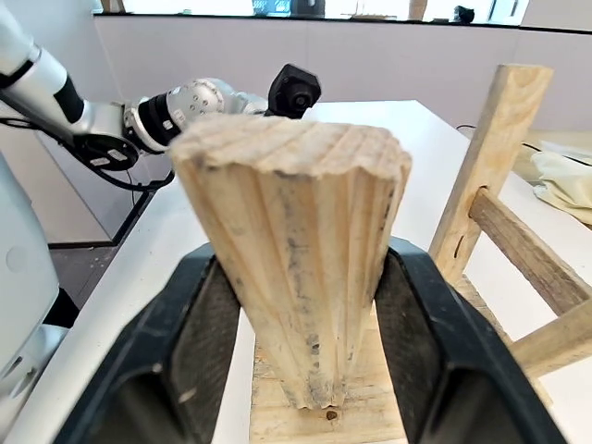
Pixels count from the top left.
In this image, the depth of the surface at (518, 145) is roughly 215 mm.
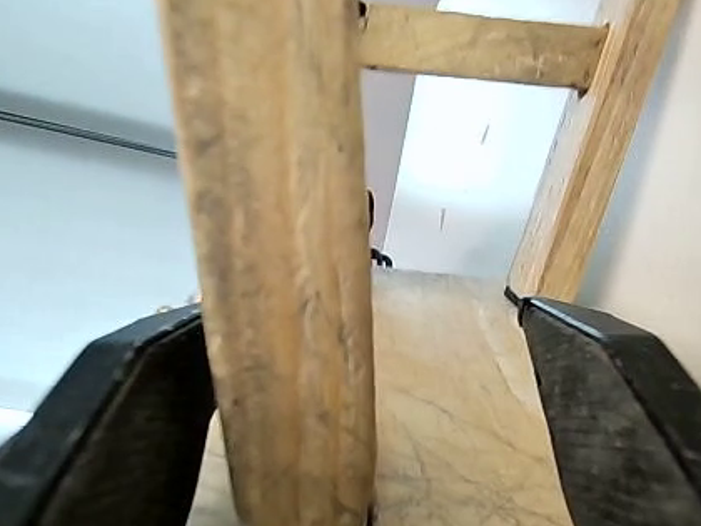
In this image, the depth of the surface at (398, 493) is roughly 90 mm.
